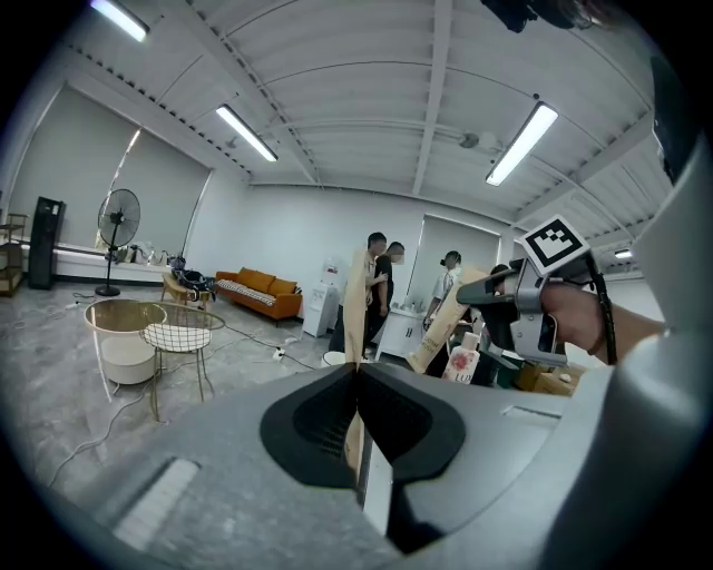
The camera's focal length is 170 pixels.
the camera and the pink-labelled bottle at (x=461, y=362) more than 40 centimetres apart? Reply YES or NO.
NO
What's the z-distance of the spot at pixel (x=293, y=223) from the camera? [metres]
It's 3.238 metres away.
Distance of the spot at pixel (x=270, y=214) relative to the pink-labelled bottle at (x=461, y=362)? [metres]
About 4.085 metres, straight-line.
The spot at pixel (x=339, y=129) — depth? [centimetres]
Around 179.0 centimetres.
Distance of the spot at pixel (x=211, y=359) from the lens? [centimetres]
Around 121.4 centimetres.
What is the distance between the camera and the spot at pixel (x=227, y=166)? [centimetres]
Looks like 275.6 centimetres.
